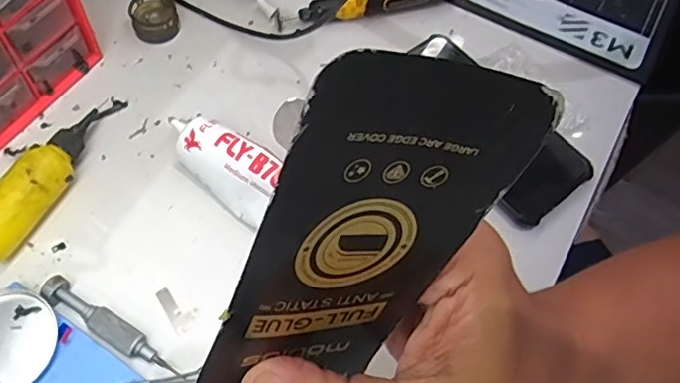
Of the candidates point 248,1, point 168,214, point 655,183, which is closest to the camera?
point 168,214

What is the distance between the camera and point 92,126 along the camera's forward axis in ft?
1.414

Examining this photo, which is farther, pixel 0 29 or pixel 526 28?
pixel 526 28

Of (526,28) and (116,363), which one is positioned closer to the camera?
(116,363)

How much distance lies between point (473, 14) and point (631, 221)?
1.033 m

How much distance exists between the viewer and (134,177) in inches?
16.24

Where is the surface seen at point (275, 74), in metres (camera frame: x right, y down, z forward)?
(-0.055, -0.099, 0.472)

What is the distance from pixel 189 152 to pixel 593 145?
0.992ft

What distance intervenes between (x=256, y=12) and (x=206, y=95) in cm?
9.8

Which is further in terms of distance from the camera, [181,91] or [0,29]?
[181,91]

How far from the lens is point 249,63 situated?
1.550 feet

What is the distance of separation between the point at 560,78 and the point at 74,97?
39.7 cm

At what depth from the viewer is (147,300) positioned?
0.371 meters

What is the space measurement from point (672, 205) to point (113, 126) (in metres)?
1.377

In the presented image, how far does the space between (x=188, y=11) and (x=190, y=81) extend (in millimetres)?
79

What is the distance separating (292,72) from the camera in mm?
474

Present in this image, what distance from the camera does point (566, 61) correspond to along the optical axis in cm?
49.7

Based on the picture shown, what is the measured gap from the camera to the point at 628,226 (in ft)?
4.421

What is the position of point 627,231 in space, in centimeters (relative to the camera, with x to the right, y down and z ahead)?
(64.5, 8.7, 134.0)

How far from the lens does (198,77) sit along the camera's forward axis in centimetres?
46.1

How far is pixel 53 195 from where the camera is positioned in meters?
0.378

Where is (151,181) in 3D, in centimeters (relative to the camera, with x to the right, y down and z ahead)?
(-13.8, -0.7, 41.2)

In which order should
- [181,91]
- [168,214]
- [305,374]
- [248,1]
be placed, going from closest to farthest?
[305,374], [168,214], [181,91], [248,1]
